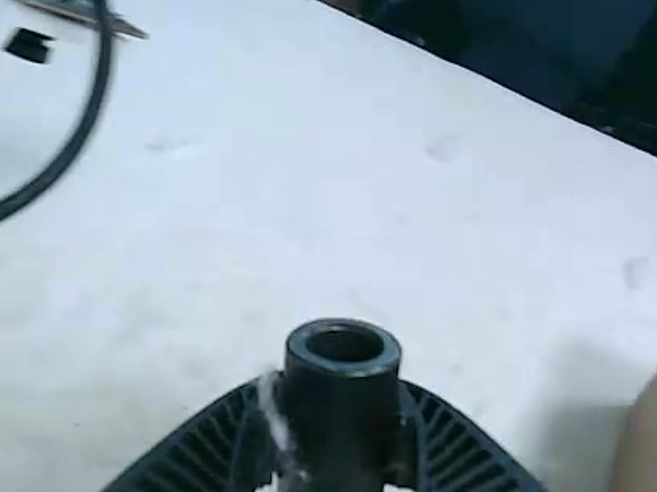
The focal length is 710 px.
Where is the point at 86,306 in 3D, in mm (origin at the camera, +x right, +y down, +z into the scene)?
(-84, 21, 250)

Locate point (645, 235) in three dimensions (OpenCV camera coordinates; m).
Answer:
(0.159, -0.005, 0.353)

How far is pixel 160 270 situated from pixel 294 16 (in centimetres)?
24.1

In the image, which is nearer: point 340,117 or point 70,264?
point 70,264

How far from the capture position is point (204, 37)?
0.409 m

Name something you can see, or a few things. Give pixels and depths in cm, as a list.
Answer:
- black sleeve (338,407): 11.5 cm

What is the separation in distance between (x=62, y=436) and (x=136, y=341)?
0.041 meters

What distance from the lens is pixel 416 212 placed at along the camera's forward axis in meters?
0.329

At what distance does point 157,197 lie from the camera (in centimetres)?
29.9

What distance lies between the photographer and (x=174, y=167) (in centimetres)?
31.6

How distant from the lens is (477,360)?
0.267 metres

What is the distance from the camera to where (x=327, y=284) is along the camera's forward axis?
282mm

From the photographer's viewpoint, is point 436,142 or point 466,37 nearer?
point 436,142

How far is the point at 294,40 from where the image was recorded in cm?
42.9

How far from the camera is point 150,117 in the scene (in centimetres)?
34.0

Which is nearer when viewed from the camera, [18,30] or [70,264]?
[70,264]

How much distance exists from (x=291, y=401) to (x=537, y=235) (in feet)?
0.791

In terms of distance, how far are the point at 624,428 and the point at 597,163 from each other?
18.8 cm
